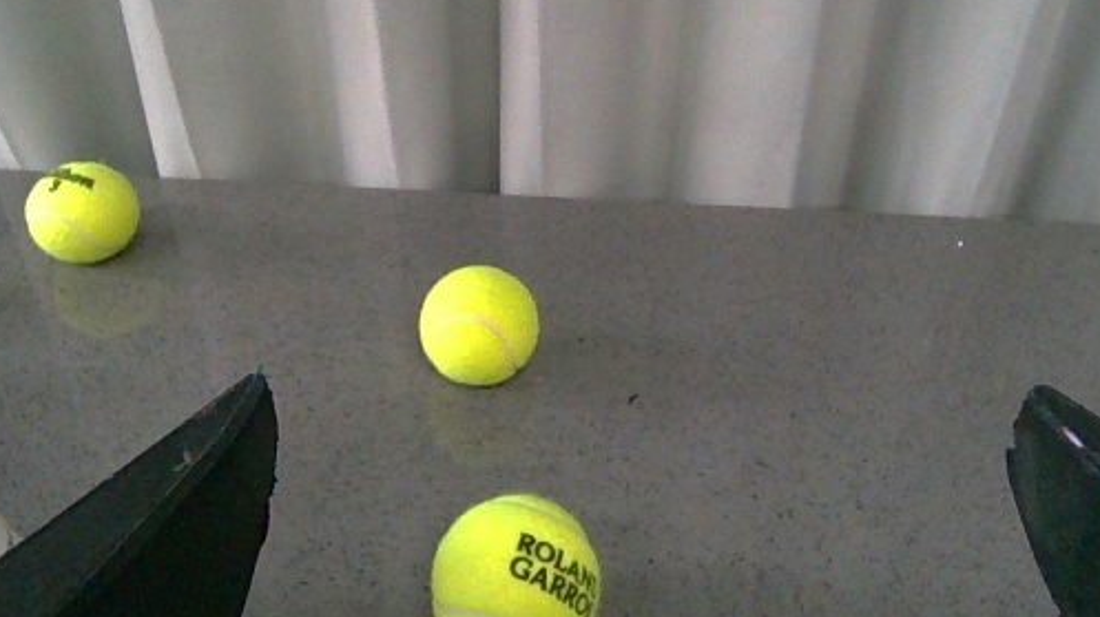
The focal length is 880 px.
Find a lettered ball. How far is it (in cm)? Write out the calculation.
Pixel: (514, 582)
Edge pixels: (432, 586), (600, 586)
Apparent size = 600 - 432 = 168 px
True size ~ 6.6 cm
Distance = focal length * true size / apparent size = 880 * 6.6 / 168 = 34.6 cm
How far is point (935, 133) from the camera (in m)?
0.692
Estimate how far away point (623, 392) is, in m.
0.515
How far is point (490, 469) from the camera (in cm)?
45.9
